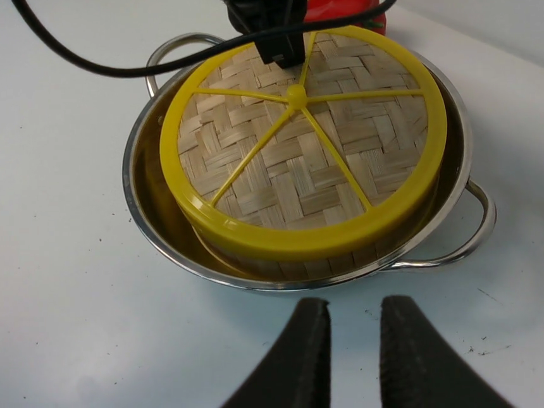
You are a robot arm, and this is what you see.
Query: Tell me if the lid would slide into a 0.4 meters opening without touching the sides.
(1) Yes
(2) No
Result: (1)
Query: What's the range from the camera to the lid?
(1) 0.433 meters
(2) 0.812 meters
(3) 0.231 meters
Result: (1)
